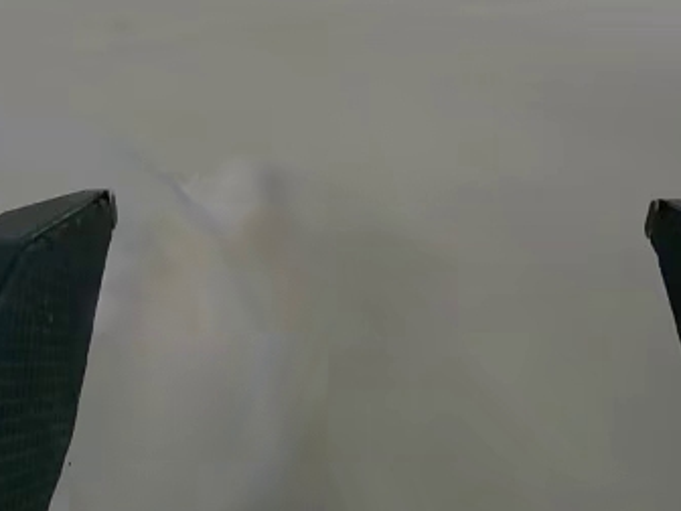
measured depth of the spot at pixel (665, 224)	9.8 centimeters
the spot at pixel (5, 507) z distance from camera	7.1 centimeters
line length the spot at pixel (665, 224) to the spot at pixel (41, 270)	7.2 centimeters
